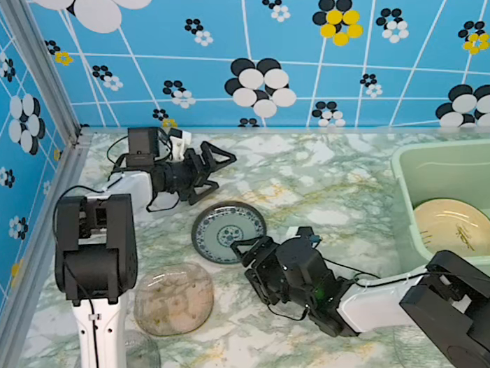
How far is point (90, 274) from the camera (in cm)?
65.1
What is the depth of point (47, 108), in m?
1.17
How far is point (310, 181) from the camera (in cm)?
113.7
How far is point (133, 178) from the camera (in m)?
0.82
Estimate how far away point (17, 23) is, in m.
1.01
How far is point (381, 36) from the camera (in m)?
1.08
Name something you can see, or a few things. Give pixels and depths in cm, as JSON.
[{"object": "greenish glass plate", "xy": [142, 366], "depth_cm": 87.9}]
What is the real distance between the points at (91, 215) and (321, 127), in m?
0.70
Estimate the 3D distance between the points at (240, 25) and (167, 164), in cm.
32.8
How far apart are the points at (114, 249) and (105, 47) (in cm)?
59.6
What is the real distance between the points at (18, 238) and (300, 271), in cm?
62.7
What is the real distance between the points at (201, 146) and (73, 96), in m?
0.39
